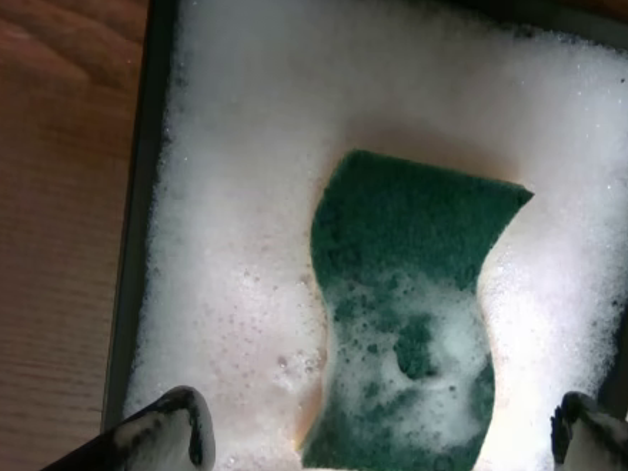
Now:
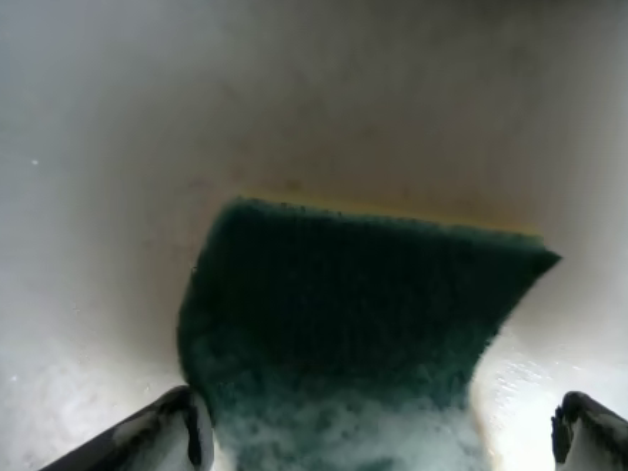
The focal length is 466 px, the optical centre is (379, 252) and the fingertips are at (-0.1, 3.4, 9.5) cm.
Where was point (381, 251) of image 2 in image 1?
[432, 183]
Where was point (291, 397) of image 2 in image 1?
[376, 266]
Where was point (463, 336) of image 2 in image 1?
[476, 239]
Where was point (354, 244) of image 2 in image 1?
[417, 178]
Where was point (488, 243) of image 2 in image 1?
[492, 183]
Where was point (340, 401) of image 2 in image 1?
[404, 270]
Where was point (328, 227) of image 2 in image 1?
[406, 166]
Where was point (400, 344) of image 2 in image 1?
[440, 239]
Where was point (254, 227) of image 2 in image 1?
[365, 165]
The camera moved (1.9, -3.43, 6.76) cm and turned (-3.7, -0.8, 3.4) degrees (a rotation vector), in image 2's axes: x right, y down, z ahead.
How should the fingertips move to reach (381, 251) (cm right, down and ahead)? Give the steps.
Same point in image 1: (432, 183)
Lens distortion: small
Corrected for the turn = (432, 183) rotated by (3.7, 0.8, -3.4) degrees = (434, 149)
Parallax in y = 149 - 251 = -102 px
Pixels from centre = 149 - 252 = -103 px
Depth = (focal length * move down - pixels from centre * move ahead) / parallax = (466 * (-3.43) - (-103) * 6.76) / (-102) = (-1598.38 - (-696.28)) / (-102) = -902.1 / (-102) = 8.8 cm
Right of the camera = (x - centre x) * depth / focal length = (381 - 379) * 8.8 / 466 = 0.0 cm
Down from the camera = (y - centre y) * depth / focal length = (251 - 252) * 8.8 / 466 = 0.0 cm
From the fingertips = (right, down, depth) - fingertips = (0.0, 0.0, 8.8) - (-0.1, 3.4, 9.5) = (0.1, -3.4, -0.7) cm
Between the fingers? no
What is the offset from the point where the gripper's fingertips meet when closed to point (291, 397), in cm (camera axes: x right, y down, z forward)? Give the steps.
Same point in image 1: (376, 266)
Lens distortion: small
Corrected for the turn = (376, 266) rotated by (3.7, 0.8, -3.4) degrees = (382, 236)
Parallax in y = 236 - 397 = -161 px
Pixels from centre = 236 - 252 = -16 px
Depth = (focal length * move down - pixels from centre * move ahead) / parallax = (466 * (-3.43) - (-16) * 6.76) / (-161) = (-1598.38 - (-108.16)) / (-161) = -1490.22 / (-161) = 9.3 cm
Right of the camera = (x - centre x) * depth / focal length = (291 - 379) * 9.3 / 466 = -1.8 cm
Down from the camera = (y - centre y) * depth / focal length = (397 - 252) * 9.3 / 466 = 2.9 cm
From the fingertips = (right, down, depth) - fingertips = (-1.8, 2.9, 9.3) - (-0.1, 3.4, 9.5) = (-1.7, -0.5, -0.2) cm
Between the fingers? yes
